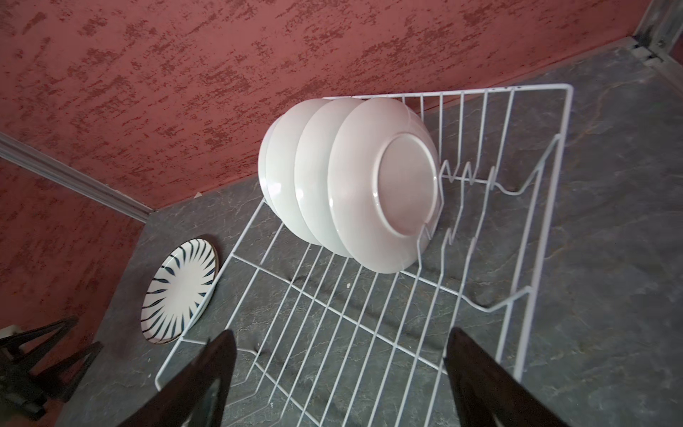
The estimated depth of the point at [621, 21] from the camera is 14.3in.
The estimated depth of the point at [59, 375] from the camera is 15.4in.
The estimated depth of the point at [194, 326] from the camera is 17.9in.
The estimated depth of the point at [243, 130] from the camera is 20.4in.
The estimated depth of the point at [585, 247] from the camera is 10.5in.
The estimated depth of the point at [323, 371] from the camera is 12.6in.
